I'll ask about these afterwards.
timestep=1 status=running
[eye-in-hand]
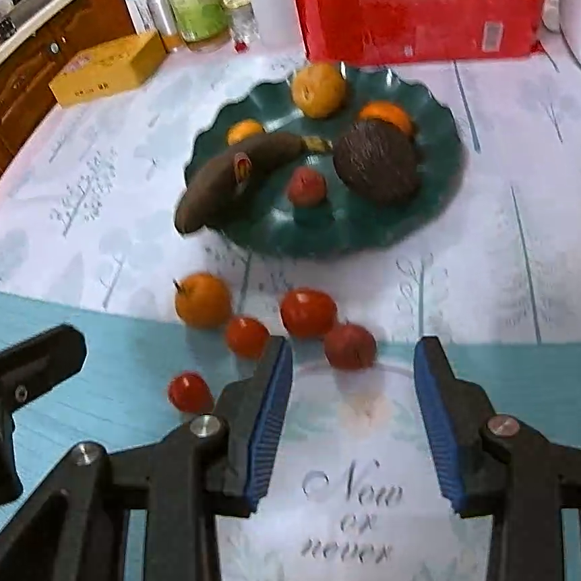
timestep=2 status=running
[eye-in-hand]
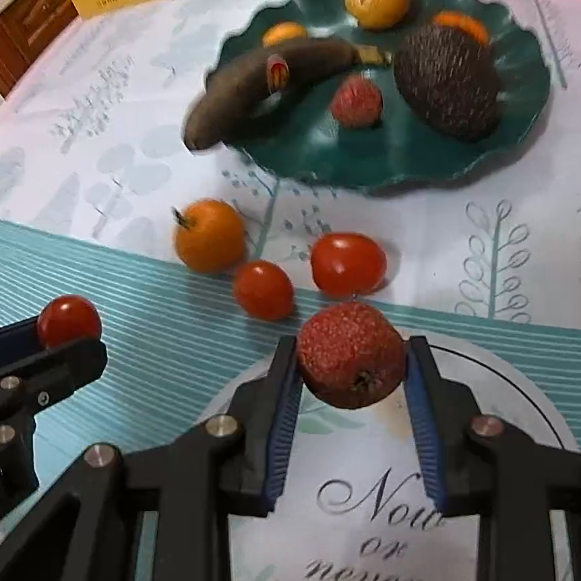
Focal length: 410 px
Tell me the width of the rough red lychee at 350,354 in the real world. about 3.0 cm
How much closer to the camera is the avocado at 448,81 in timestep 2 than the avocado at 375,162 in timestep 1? 8.1 cm
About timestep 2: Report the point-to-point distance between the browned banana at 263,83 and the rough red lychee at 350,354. about 18.0 cm
